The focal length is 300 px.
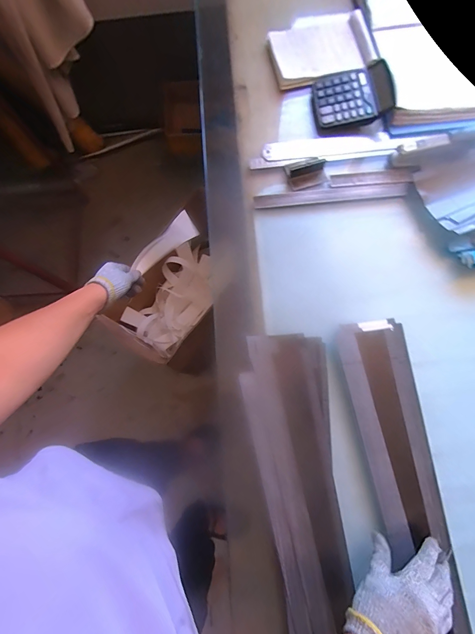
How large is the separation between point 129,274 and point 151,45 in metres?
1.254

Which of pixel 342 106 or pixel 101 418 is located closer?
pixel 342 106

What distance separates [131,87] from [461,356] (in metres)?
1.673

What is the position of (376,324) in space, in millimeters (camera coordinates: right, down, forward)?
(237, 12, 518)

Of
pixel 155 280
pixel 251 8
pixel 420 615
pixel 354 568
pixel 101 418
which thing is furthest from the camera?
pixel 101 418

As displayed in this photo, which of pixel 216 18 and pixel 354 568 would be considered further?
pixel 216 18

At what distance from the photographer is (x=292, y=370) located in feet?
1.615

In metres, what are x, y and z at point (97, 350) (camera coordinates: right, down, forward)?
(-0.609, 0.145, 1.319)

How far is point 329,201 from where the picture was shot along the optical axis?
58.4 cm

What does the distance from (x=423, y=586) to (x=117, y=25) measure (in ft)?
5.672

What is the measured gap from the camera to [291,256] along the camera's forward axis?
571 millimetres

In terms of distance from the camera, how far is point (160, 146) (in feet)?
5.214

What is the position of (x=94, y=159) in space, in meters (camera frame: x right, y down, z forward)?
(-0.735, -0.807, 1.559)

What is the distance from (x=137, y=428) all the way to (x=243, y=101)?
3.960ft

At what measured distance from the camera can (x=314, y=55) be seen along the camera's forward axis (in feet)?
2.193

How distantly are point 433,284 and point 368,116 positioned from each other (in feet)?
1.178

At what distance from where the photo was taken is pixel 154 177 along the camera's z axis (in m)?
1.571

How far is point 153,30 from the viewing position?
122.2 cm

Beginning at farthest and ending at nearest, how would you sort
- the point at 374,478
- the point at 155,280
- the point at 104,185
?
the point at 104,185, the point at 155,280, the point at 374,478

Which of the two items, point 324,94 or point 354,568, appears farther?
point 324,94

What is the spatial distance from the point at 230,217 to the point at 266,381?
1.044 metres

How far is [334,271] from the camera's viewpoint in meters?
0.569

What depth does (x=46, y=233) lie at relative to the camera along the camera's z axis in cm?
138.5
